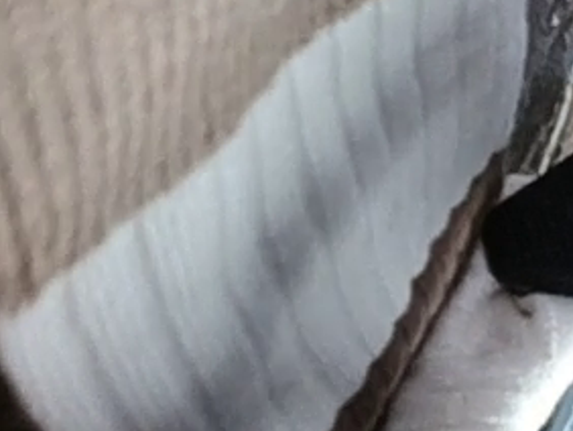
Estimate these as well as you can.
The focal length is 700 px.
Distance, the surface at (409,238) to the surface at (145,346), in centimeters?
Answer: 4.7 cm
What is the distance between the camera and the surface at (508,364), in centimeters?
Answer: 9.9 cm
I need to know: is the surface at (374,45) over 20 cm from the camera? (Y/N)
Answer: N
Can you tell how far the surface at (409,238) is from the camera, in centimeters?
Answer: 10.0 cm
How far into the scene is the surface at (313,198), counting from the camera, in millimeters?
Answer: 81 mm
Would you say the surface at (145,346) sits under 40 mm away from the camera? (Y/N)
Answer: N
